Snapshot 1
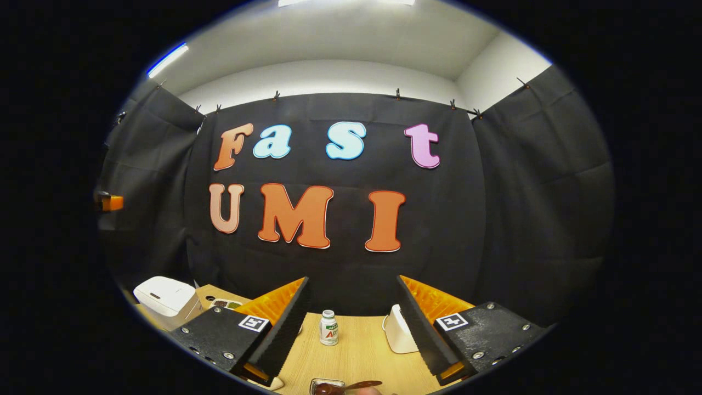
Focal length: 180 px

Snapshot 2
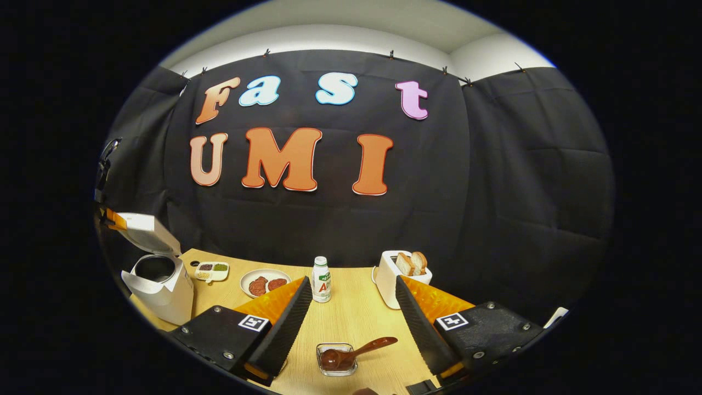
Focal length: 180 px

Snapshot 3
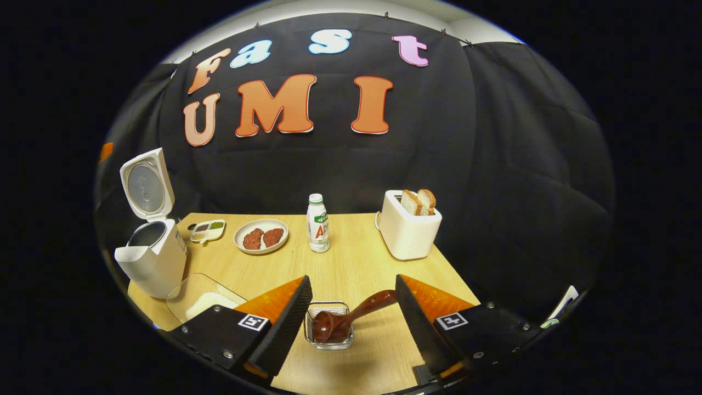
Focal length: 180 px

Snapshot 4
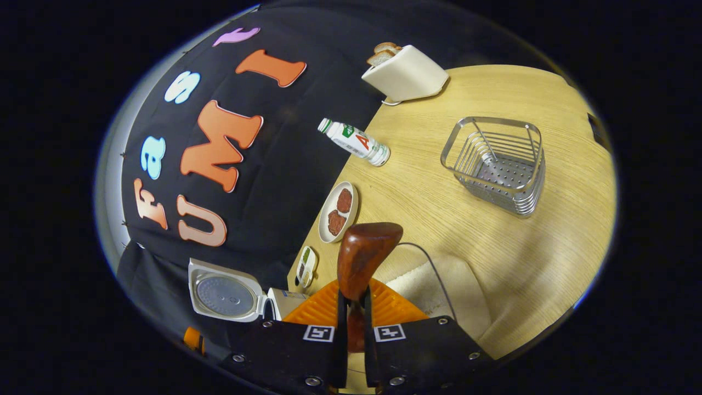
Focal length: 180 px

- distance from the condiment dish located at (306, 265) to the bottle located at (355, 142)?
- ~21.0 inches
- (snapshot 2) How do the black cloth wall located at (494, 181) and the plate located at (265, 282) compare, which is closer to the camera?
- The plate is closer to the camera.
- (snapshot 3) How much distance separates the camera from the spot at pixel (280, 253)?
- The spot at pixel (280, 253) sits about 19.6 inches away.
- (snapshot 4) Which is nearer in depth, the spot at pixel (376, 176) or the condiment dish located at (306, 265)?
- The spot at pixel (376, 176).
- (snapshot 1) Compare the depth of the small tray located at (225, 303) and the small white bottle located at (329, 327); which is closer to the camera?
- The small white bottle is closest.
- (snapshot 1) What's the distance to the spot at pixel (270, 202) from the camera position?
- Maybe 30.4 inches.
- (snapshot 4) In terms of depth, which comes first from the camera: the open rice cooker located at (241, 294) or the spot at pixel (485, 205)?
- The spot at pixel (485, 205) is in front.
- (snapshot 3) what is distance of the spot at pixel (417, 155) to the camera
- Its depth is about 28.6 inches.
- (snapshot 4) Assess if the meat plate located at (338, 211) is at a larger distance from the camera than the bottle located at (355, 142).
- yep
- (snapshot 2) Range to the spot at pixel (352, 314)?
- That's 17.5 inches.
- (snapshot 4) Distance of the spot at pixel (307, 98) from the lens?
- The depth is 21.6 inches.
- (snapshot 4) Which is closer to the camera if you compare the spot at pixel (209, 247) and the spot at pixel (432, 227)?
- I'd say the spot at pixel (432, 227).
